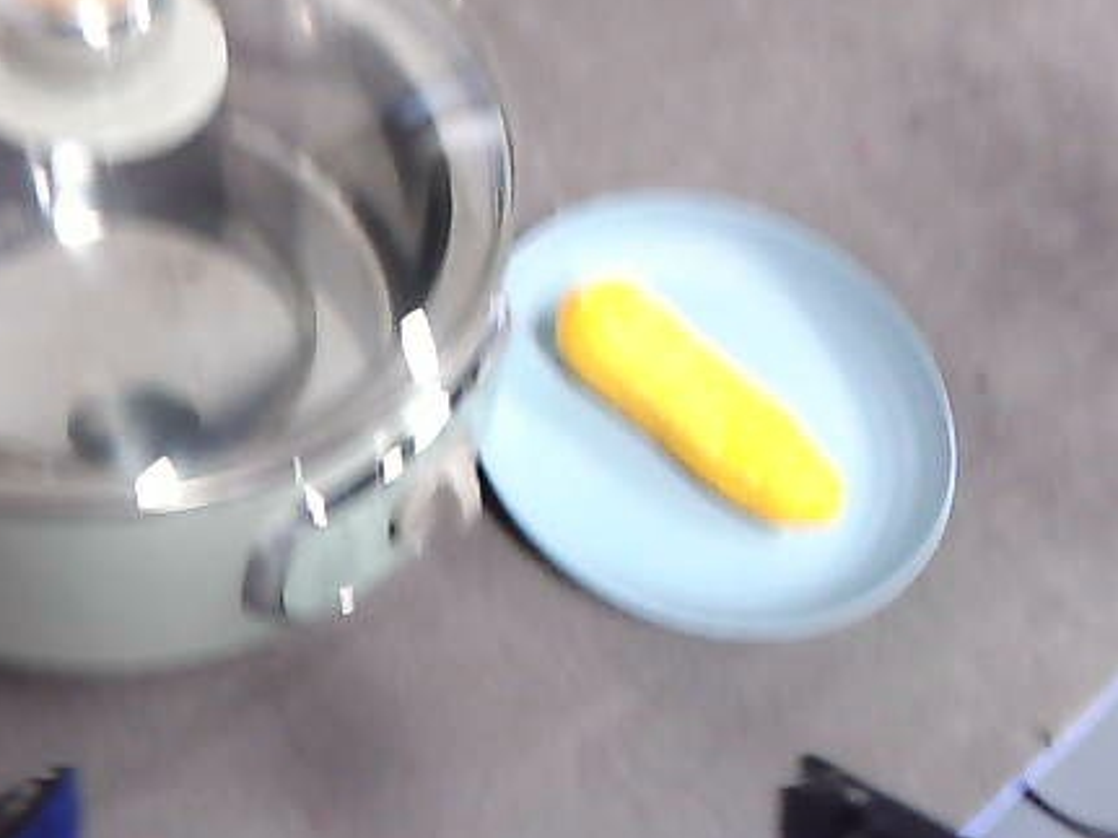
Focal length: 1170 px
To grab the glossy yellow corn cob from the side while staying clear of the lid, approach from its left or right side, camera's view?
=> Right
To separate the glossy yellow corn cob from the lid by inserting the gripper between them, on which side of the lid does it enter in the image, left or right?
=> Right
